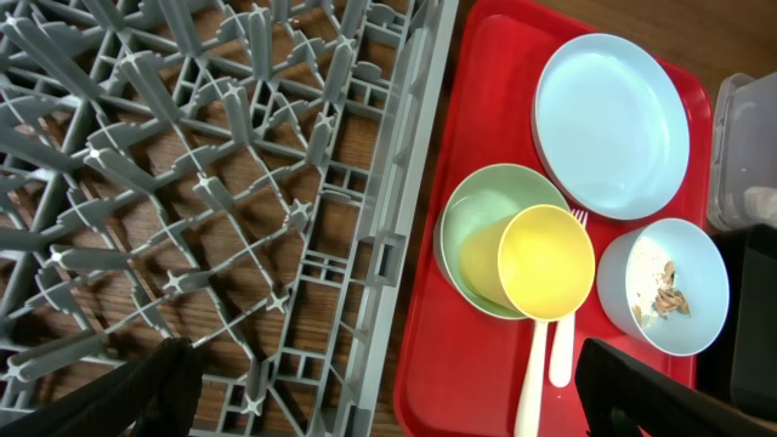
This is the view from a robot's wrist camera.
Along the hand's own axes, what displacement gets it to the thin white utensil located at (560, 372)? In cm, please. right: 15.1 cm; down: 20.0 cm; forward: 18.0 cm
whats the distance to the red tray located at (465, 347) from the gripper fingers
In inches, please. about 10.1 in
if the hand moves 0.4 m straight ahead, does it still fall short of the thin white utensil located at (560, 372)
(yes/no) no
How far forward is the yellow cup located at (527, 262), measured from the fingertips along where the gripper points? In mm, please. about 202 mm
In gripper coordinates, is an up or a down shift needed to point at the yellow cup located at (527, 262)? down
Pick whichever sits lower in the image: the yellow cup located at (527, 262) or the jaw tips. the jaw tips
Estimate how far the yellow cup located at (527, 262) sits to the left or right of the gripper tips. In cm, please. right: 11.3 cm
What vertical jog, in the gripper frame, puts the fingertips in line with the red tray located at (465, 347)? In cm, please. down: 17.1 cm
